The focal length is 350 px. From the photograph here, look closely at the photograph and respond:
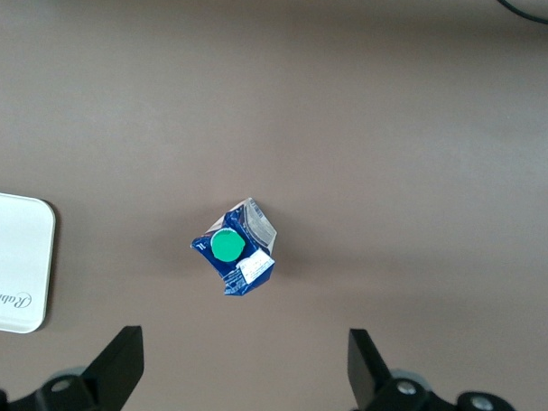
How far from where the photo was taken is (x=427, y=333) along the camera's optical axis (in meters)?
0.564

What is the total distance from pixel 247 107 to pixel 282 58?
0.089 meters

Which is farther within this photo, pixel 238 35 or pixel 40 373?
pixel 40 373

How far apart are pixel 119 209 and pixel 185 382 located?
0.306 metres

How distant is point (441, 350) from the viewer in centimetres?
56.6

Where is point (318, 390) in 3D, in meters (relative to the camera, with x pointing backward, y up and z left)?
(-0.574, -0.308, -0.073)

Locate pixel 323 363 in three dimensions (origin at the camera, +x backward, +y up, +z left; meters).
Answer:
(-0.569, -0.260, -0.082)

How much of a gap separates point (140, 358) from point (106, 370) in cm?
3.6

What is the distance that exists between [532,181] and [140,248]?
0.626 meters

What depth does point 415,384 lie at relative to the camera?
0.105 metres

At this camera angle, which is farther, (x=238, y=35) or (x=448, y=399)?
(x=448, y=399)

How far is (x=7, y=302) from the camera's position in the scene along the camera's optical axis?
0.558m

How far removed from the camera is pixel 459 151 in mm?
539

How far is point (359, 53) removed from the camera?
0.527 m

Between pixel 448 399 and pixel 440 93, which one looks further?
pixel 448 399

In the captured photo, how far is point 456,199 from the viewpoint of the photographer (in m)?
0.546

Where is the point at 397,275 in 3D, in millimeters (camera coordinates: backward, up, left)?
(-556, -111, -197)

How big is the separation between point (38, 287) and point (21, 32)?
39.6 centimetres

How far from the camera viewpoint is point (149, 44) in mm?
526

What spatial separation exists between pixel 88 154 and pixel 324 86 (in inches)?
14.90

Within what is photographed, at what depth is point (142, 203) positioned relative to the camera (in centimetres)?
54.7
